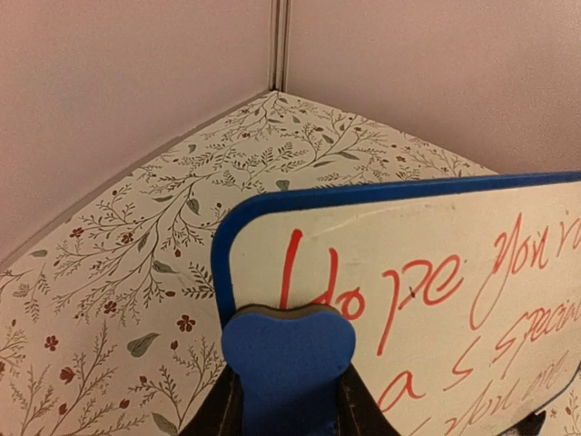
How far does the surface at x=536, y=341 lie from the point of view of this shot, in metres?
0.142 metres

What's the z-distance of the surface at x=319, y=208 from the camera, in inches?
3.7 inches

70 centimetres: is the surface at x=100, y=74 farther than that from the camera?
no

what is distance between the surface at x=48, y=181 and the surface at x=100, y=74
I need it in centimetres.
15.5 centimetres

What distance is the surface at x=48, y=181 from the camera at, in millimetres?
321 millimetres

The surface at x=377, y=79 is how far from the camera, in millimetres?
568 millimetres

